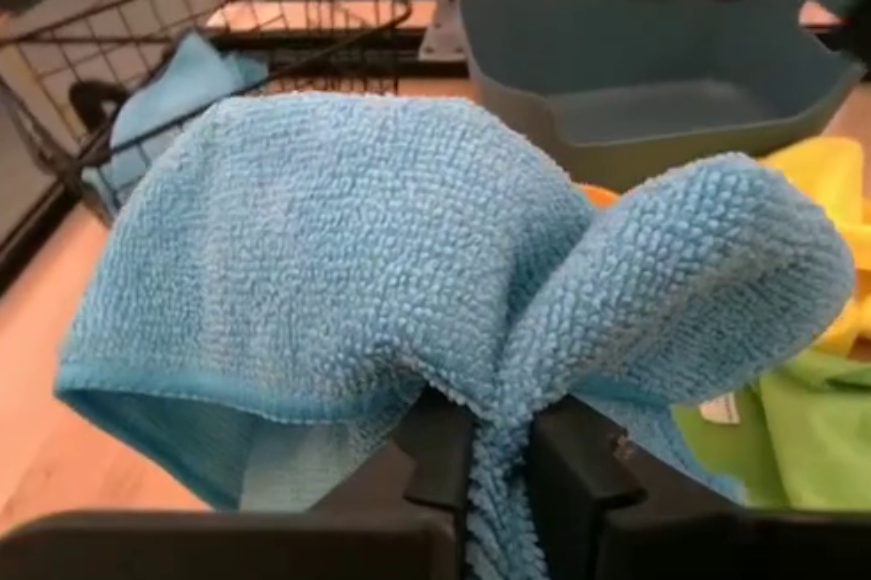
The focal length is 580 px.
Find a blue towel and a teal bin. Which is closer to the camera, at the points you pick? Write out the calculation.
Blue towel: pixel (360, 258), depth ≈ 9.6 cm
Teal bin: pixel (644, 84), depth ≈ 53.3 cm
Compare the depths: 9.6 < 53.3
Closer to the camera: blue towel
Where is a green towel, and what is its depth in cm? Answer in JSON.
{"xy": [857, 437], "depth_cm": 26.9}
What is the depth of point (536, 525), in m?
0.083
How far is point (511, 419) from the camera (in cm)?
8.6
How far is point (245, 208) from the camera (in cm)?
10.6
